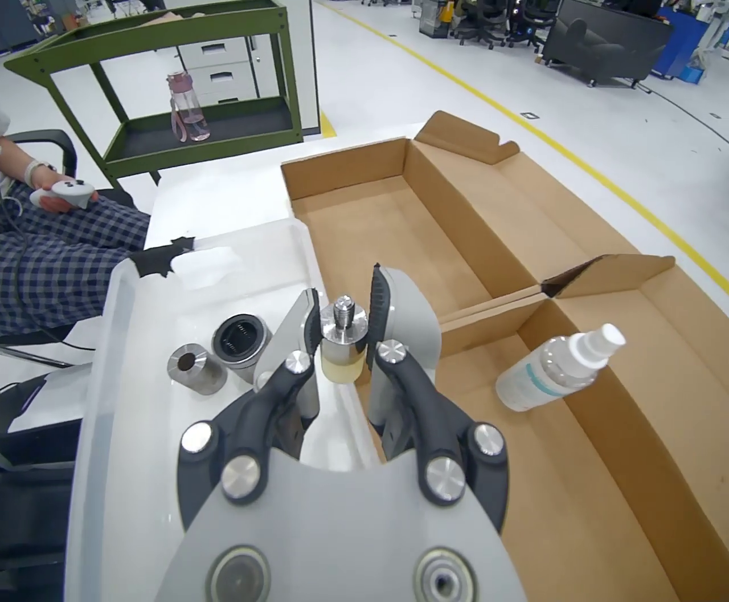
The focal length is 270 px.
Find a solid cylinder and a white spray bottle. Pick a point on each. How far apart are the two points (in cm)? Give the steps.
Solid cylinder: at (193, 369), depth ≈ 25.3 cm
White spray bottle: at (555, 367), depth ≈ 18.6 cm
Gap across the image ≈ 29.4 cm
Depth gap = 25.3 − 18.6 = 6.7 cm
Distance = √(gap across the image² + depth gap²) = √(29.4² + 6.7²) = 30.2 cm
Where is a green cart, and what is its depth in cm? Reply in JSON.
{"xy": [205, 36], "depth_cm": 65.2}
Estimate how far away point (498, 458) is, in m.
0.07
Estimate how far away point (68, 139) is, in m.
0.65
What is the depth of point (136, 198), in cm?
149.1
